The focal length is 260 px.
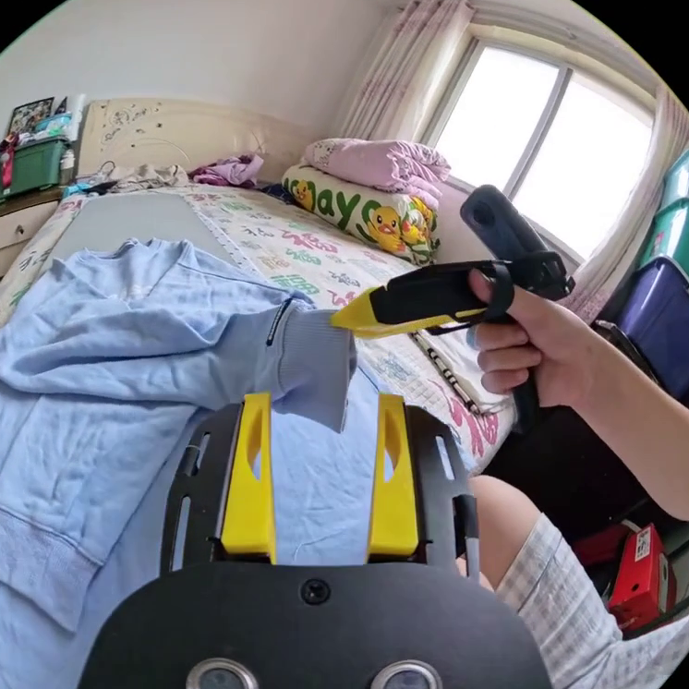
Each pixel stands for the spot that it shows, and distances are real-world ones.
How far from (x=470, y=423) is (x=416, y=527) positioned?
0.478 meters

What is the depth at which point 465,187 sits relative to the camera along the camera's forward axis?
61.07 inches

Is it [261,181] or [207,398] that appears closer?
[207,398]

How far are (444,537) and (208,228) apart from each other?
0.927 meters

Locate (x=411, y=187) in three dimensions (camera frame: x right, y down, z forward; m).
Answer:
(0.359, -0.834, 1.229)

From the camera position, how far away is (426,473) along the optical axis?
0.076 meters

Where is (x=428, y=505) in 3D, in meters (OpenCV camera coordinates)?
(0.026, 0.047, 0.065)

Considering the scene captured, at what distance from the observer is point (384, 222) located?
1.250 metres

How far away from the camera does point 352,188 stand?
1.303 metres

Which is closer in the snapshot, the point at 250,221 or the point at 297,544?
the point at 297,544

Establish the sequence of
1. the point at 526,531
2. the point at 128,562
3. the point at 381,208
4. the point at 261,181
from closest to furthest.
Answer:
the point at 128,562 → the point at 526,531 → the point at 381,208 → the point at 261,181

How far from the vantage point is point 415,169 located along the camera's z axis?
119.0 cm

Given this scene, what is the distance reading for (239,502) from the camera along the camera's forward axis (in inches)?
2.42

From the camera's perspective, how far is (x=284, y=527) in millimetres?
174

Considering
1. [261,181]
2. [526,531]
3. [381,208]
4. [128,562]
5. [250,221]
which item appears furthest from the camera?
[261,181]

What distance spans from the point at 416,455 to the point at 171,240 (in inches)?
30.31

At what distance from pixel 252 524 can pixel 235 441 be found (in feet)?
0.109

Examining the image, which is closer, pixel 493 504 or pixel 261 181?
pixel 493 504

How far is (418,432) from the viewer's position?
0.307ft

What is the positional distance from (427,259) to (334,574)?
1702 millimetres

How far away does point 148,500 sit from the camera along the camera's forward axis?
14.3 cm

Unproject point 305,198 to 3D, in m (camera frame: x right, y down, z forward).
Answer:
(-0.232, -0.951, 1.539)

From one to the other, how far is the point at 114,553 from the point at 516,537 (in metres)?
0.418
